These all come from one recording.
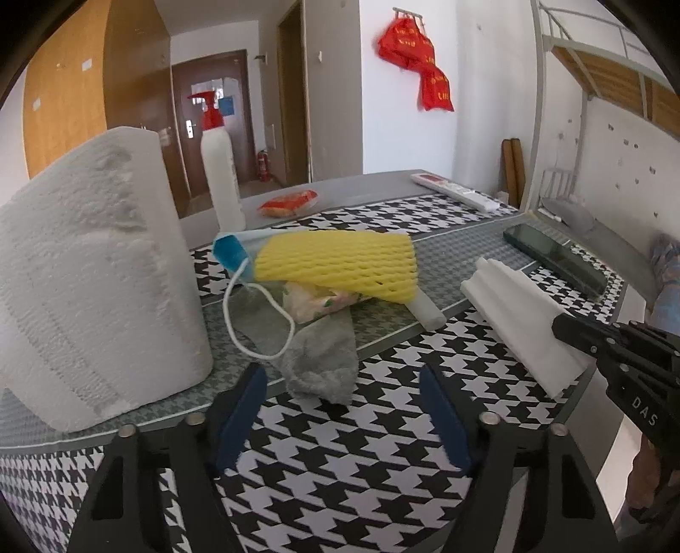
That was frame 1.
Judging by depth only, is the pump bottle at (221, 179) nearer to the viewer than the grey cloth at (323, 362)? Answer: No.
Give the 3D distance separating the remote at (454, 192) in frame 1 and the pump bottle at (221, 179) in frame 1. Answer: 36.8cm.
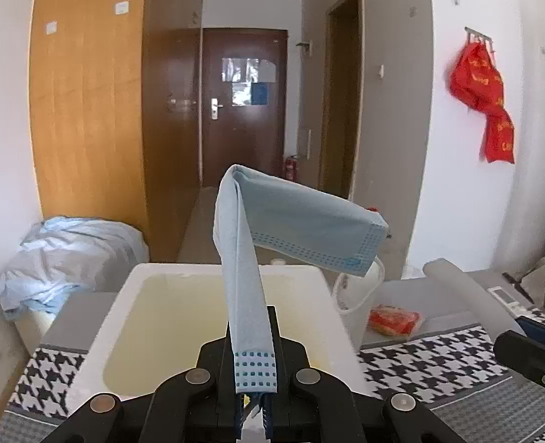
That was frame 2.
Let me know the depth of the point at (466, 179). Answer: 134.9cm.
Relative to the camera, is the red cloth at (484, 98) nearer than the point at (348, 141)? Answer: Yes.
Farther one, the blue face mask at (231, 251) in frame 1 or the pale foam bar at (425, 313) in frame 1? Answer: The pale foam bar.
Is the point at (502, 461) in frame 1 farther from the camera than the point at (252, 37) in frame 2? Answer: No.
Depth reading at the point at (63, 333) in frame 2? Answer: 37.2cm.
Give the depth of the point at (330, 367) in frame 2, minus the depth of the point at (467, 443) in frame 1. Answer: 11.4cm.
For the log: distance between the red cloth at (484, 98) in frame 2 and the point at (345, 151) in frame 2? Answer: 163.3cm.
